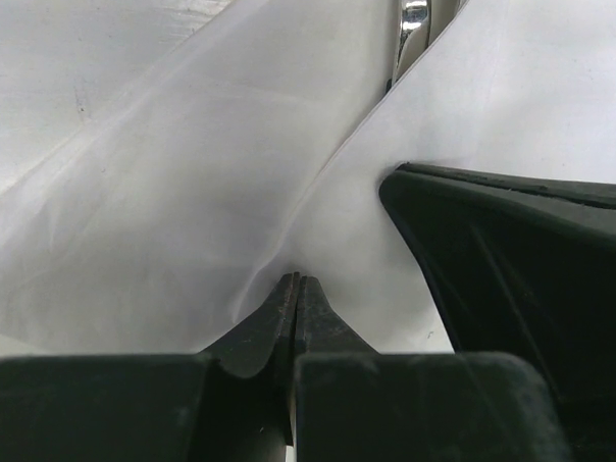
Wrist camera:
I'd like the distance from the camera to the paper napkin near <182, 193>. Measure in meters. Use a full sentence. The z-distance from the camera to the paper napkin near <182, 193> is 0.117 meters.
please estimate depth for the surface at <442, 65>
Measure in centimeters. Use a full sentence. In camera coordinates, the surface at <442, 65> has a depth of 13.9 centimeters.
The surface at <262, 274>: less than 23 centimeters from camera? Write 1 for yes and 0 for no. 1
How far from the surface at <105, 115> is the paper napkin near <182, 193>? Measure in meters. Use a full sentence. The distance from the paper napkin near <182, 193> to the surface at <105, 115> is 0.028 meters.
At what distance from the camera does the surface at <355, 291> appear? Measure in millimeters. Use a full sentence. The surface at <355, 291> lies at roughly 164 millimeters from the camera.
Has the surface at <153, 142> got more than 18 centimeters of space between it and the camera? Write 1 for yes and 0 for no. 0
